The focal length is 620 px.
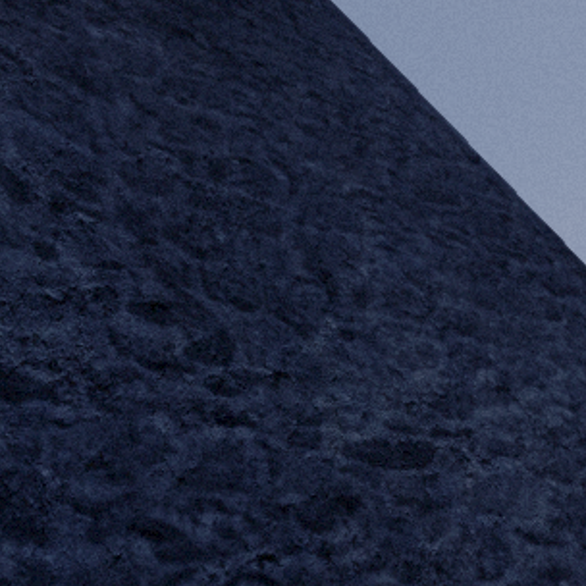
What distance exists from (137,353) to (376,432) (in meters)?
1.13

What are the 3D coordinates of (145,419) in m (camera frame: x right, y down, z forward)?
(-0.53, 0.45, 2.12)

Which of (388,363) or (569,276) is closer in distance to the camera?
(388,363)

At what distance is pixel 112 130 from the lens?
273 centimetres

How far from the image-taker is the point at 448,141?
14.3 feet

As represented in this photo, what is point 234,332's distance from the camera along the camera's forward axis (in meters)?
2.58

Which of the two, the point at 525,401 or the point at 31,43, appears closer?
the point at 31,43

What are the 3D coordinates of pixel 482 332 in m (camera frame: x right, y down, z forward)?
(0.96, 0.24, 3.53)

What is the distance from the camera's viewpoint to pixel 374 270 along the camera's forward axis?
10.9ft

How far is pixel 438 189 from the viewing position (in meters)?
4.01

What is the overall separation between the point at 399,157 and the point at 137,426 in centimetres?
252

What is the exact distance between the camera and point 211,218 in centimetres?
283

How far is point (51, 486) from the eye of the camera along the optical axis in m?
1.77

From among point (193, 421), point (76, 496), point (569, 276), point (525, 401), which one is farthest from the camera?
point (569, 276)

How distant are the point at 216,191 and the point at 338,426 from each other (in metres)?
1.21

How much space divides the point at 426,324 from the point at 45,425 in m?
2.07

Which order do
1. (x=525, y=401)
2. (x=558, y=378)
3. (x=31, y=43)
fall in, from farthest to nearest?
(x=558, y=378) → (x=525, y=401) → (x=31, y=43)

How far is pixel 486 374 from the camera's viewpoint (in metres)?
3.37

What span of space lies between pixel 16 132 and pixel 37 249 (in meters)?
0.54

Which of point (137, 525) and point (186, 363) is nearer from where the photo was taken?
point (137, 525)

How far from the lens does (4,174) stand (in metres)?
2.23

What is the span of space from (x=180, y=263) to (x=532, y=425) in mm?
2001

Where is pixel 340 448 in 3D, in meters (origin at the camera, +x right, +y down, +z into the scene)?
(0.18, 0.65, 2.59)
